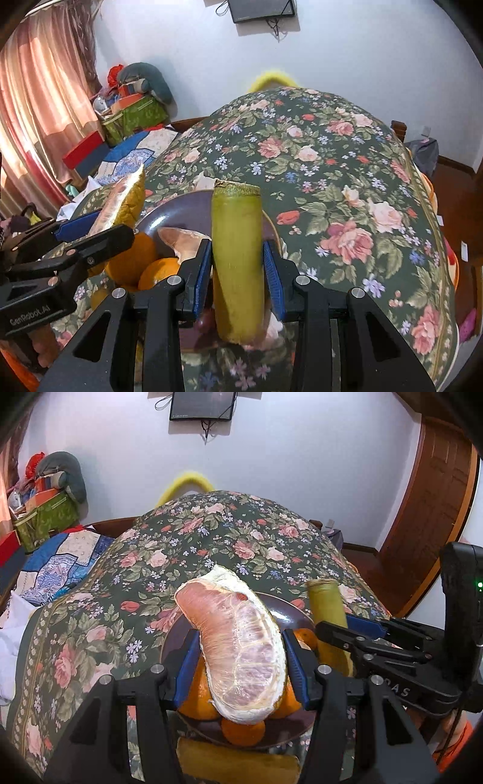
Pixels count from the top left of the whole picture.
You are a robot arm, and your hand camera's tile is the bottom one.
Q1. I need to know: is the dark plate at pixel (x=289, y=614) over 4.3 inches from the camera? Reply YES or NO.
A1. YES.

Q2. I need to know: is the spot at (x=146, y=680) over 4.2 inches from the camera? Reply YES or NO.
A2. NO.

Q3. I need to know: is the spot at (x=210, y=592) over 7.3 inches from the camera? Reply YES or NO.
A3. NO.

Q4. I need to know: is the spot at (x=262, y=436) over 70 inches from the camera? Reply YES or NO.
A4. NO.

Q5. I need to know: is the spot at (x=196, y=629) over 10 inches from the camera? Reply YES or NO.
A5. NO.

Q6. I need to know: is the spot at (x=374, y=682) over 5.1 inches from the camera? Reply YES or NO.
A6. NO.

